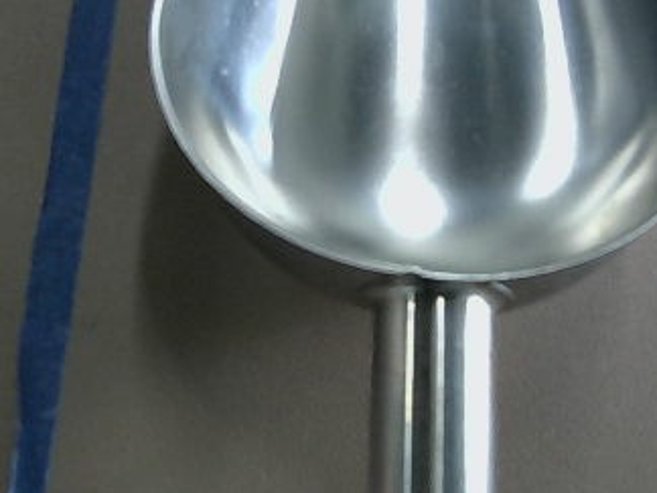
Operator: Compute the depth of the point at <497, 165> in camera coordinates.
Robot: 177 mm.
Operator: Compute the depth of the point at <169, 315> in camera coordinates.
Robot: 189 mm.
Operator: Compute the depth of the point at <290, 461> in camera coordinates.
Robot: 183 mm.
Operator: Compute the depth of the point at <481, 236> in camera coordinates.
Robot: 171 mm.
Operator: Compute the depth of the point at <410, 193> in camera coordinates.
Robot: 175 mm.
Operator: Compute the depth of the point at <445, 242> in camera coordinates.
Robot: 170 mm.
